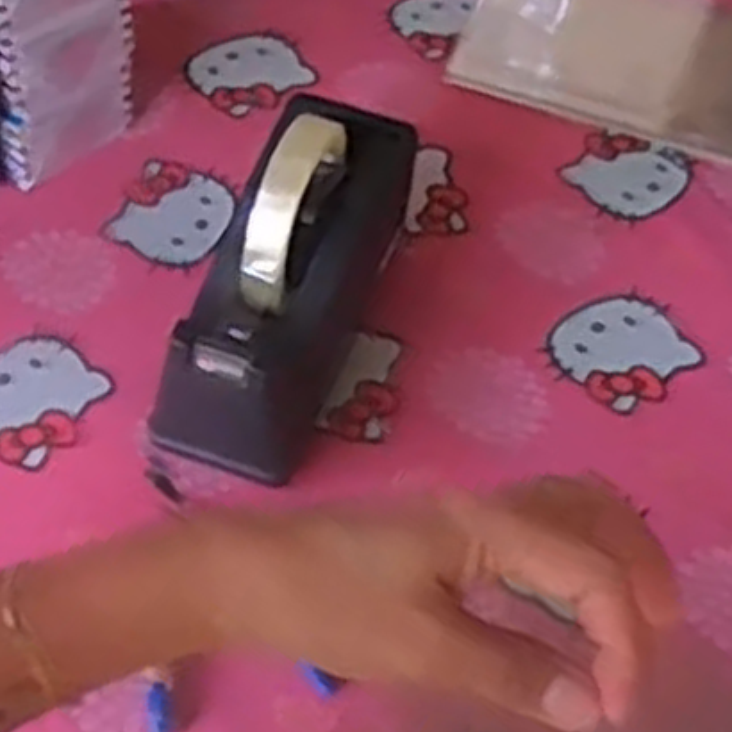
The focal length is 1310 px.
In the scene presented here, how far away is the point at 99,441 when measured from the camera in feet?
2.260

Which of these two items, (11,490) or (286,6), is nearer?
(11,490)

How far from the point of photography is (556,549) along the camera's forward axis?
39.4 cm

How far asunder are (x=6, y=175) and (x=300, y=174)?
0.240 m

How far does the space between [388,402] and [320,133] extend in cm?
15.3

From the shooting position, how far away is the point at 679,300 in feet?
2.641

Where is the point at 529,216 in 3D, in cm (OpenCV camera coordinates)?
(10.2, -9.4, 83.8)

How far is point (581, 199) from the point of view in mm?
855

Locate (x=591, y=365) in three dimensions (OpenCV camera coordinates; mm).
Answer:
(129, 0, 762)

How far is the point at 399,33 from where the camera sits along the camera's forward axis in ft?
3.102

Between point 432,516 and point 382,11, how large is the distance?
652mm

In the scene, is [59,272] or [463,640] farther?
[59,272]

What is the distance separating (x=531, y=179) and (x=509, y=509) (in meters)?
0.496

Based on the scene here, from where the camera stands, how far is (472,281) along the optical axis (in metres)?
0.793

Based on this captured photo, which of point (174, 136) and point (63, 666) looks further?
point (174, 136)

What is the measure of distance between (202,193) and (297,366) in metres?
0.180

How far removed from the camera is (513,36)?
124.8 centimetres

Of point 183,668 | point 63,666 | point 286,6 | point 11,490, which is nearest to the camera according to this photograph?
point 63,666

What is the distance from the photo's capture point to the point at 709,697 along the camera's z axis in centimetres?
62.5

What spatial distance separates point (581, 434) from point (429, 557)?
1.162 ft

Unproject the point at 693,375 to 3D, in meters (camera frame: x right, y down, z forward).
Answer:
(0.186, 0.006, 0.761)

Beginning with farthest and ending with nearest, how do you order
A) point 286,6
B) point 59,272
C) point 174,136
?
point 286,6 > point 174,136 > point 59,272

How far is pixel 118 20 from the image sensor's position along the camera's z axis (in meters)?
0.777
